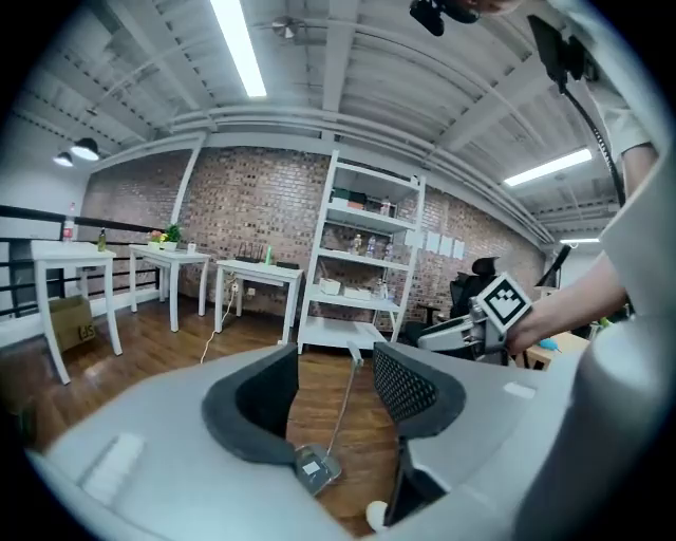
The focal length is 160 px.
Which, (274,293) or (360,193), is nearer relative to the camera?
(360,193)

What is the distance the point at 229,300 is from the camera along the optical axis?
1898mm

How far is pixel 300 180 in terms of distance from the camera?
1957mm

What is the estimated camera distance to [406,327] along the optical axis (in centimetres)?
137.3

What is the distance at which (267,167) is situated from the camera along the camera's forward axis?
1.889 metres

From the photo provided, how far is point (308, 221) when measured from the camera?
78.95 inches

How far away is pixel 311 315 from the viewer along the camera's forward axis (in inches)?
80.29

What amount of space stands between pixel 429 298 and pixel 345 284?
133.3 centimetres

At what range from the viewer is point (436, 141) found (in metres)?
1.750

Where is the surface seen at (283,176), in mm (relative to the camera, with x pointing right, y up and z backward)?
(-738, 1226, -1927)

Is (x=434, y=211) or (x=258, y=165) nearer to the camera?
(x=258, y=165)

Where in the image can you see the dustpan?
(316, 469)

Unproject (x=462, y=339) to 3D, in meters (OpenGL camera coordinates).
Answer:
(0.196, -0.115, -0.202)

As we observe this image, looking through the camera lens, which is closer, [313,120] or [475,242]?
[313,120]

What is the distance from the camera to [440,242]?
2.209 metres

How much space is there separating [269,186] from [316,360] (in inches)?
85.33

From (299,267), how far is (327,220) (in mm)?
708

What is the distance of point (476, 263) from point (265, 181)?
2618 millimetres
